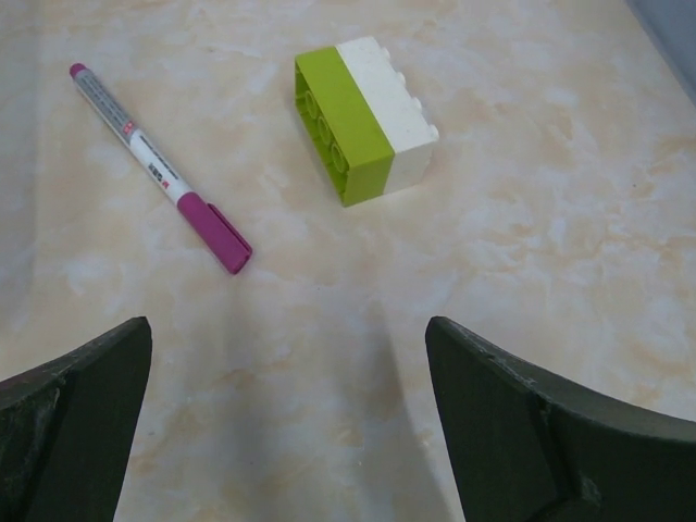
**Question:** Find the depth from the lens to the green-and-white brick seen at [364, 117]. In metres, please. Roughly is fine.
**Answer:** 0.20 m.

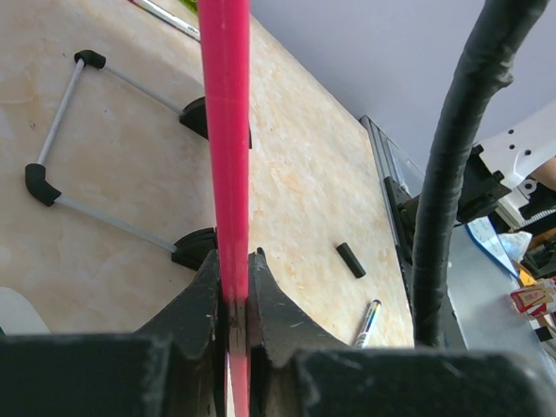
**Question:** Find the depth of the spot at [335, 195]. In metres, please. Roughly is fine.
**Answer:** 0.54 m.

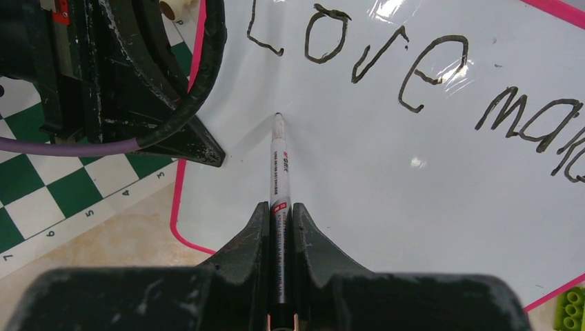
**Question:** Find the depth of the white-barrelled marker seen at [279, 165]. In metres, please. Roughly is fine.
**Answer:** 0.16 m.

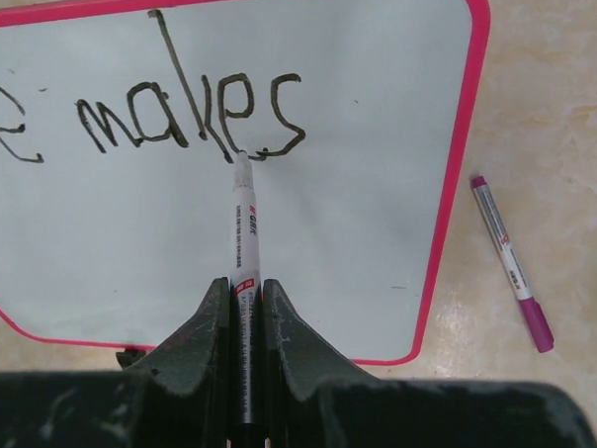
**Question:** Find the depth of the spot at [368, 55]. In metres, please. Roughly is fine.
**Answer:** 0.17 m.

